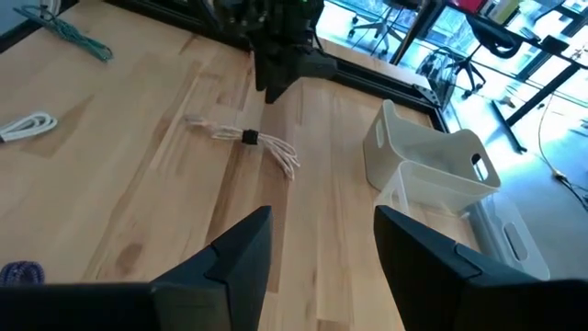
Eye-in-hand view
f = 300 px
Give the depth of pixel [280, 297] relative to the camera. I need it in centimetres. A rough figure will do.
31

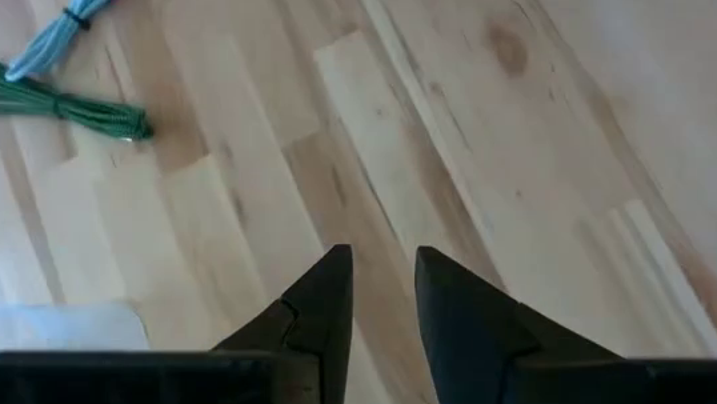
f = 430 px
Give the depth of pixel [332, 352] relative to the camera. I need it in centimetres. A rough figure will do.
7

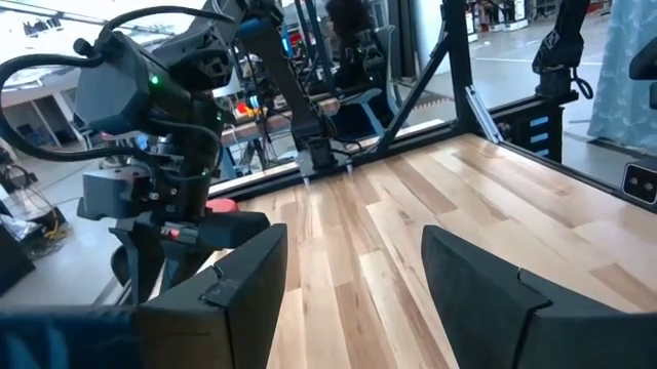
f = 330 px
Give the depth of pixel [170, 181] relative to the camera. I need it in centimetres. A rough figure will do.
29

